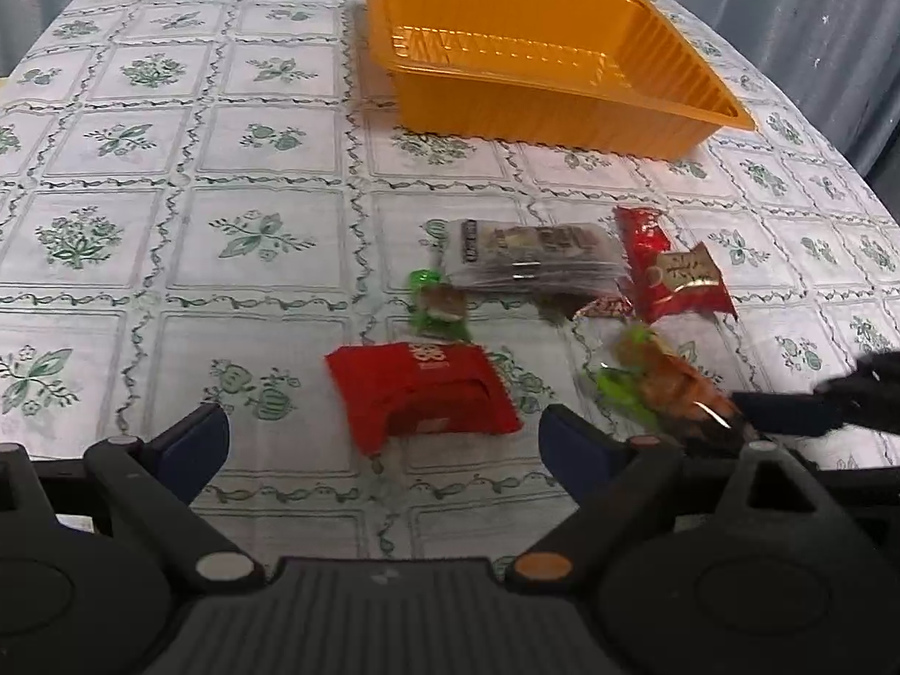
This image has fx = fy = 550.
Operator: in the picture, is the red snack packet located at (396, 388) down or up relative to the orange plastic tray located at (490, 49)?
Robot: Down
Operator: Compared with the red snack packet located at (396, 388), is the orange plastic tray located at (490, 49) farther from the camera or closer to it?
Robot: Farther
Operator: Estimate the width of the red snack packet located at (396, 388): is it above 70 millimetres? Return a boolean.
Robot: False
